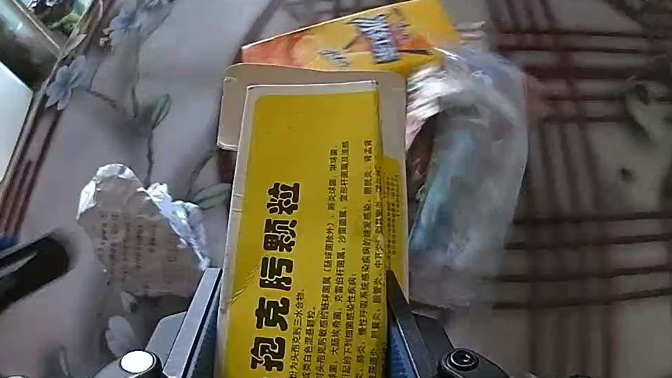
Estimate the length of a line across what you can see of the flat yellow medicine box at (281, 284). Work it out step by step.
Physical size ≈ 3.9 cm
Opposite edges: (222, 283), (386, 288)
Size in the image = √((386 − 222)² + (288 − 283)²) = 164 px
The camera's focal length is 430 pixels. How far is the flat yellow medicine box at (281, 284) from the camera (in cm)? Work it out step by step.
Depth = focal length × physical size ÷ size in the image = 430 × 3.9 ÷ 164 = 10.2 cm
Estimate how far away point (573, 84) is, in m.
0.232
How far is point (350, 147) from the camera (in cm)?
11.2
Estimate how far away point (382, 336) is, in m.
0.091
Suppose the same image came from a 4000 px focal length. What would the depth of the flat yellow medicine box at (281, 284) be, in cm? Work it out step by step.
Depth = focal length × physical size ÷ size in the image = 4000 × 3.9 ÷ 164 = 95.1 cm
